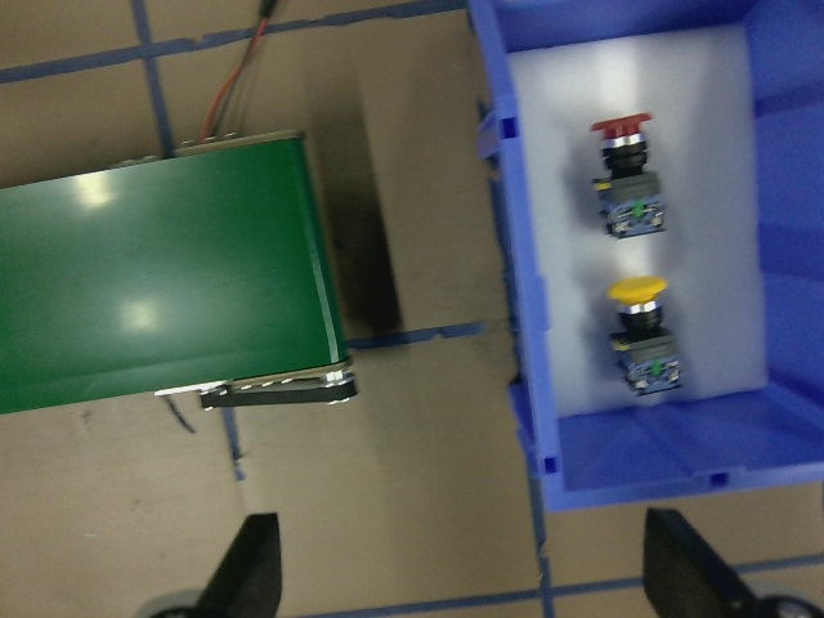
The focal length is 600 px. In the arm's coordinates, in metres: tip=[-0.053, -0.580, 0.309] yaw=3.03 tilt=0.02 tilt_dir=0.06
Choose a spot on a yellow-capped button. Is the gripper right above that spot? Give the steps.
Yellow-capped button: pixel (636, 290)
Going straight down, the gripper lands at: (437, 336)
Offset right in the image ≈ 0.132 m
Offset up in the image ≈ 0.039 m
Image right, in the arm's axes = (cos(yaw), sin(yaw)) = (cos(3.03), sin(3.03)) = (-0.994, 0.111)
Image up, in the arm's axes = (-sin(yaw), cos(yaw)) = (-0.111, -0.994)
Move = offset right × image right + offset up × image up = 0.132 × (-0.994, 0.111) + 0.039 × (-0.111, -0.994) = (-0.136, -0.024) m
Goal = tip + move = (-0.053, -0.580) + (-0.136, -0.024) = (-0.189, -0.604) m
Distance to move = √((-0.136)² + (-0.024)²) = 0.138 m
Lined up (within 0.02 m)? 0.138 ≥ 0.02, so no
